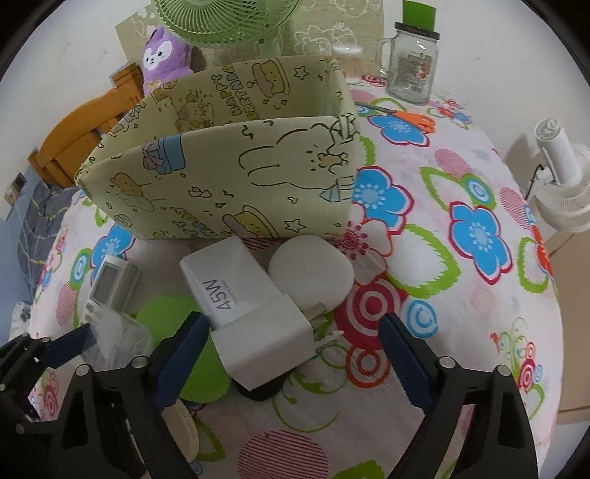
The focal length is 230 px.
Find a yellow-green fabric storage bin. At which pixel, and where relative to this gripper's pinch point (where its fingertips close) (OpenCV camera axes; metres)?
(221,177), offset (-0.040, -0.077, -0.016)

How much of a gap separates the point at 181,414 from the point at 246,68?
0.294 metres

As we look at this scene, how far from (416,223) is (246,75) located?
214mm

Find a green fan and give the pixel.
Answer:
(229,18)

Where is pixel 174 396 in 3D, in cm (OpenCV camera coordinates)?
(-4.6, 5.7, 6.7)

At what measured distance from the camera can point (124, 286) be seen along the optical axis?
15.4cm

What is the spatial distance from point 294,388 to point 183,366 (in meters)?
0.072

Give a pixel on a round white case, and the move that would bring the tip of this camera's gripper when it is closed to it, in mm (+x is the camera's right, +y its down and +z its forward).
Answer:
(310,280), offset (10, -19, 10)

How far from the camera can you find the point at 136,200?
0.420 ft

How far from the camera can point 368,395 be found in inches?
4.48

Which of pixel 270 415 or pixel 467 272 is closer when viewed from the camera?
pixel 270 415

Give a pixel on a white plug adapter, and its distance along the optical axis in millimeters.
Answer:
[261,342], 98 millimeters

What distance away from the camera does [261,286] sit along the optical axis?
0.419 ft

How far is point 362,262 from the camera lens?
0.514 feet

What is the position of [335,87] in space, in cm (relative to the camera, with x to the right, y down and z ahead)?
(2.8, -11.1, 12.2)

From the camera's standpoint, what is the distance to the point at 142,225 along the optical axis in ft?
0.519

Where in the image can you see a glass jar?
[410, 67]

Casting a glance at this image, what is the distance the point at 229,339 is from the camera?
99mm

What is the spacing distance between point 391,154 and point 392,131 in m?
0.052

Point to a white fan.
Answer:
(561, 192)

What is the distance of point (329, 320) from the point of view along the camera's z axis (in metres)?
0.140

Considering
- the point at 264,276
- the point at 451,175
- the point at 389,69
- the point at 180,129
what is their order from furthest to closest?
1. the point at 389,69
2. the point at 180,129
3. the point at 451,175
4. the point at 264,276

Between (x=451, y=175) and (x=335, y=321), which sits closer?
(x=335, y=321)
